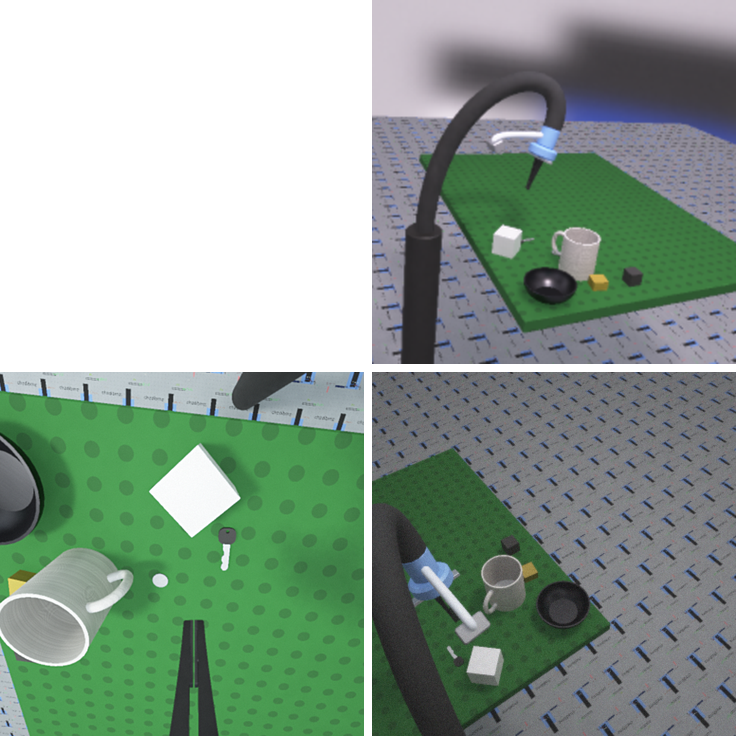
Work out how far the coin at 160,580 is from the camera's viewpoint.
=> Close to 31.0 cm.
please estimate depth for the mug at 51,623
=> It's roughly 29.4 cm from the lens.
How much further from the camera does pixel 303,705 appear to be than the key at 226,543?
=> 10.9 cm more distance.
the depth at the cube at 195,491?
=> The camera is 20.7 cm from the cube at 195,491.
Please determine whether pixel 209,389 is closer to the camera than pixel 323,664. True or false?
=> false
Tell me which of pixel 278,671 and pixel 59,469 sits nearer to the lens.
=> The nearer one is pixel 59,469.
